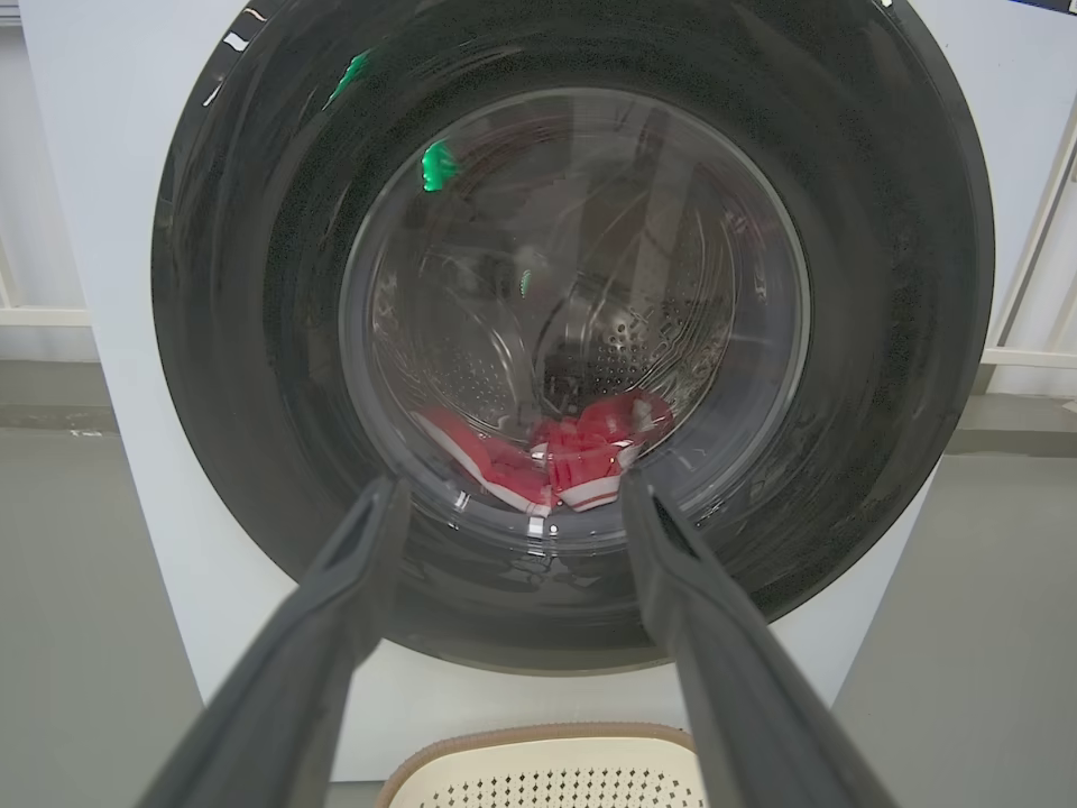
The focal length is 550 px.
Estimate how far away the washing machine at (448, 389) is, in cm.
31.0
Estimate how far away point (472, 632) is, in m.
0.369
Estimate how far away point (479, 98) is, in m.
0.263
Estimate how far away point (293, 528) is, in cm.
32.5
